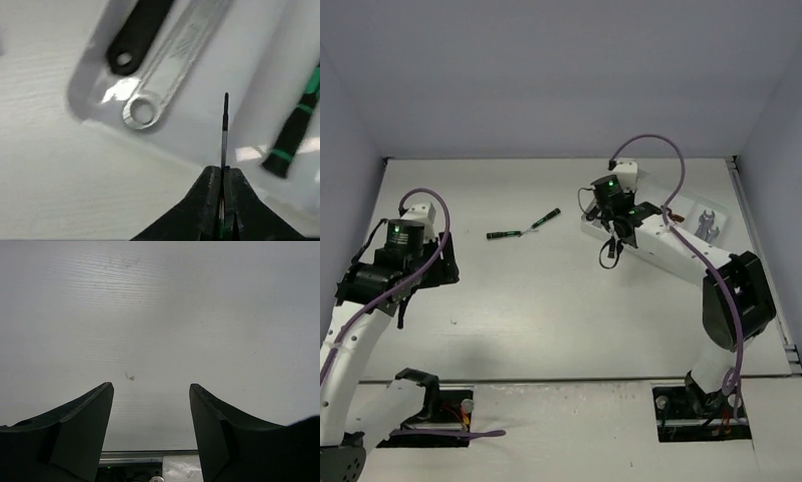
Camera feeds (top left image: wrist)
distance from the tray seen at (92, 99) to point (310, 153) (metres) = 0.151
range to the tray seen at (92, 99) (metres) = 0.282
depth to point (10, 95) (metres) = 0.292
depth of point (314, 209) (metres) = 0.261
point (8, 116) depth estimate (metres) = 0.291
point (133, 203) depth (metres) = 0.278
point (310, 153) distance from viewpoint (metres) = 0.266
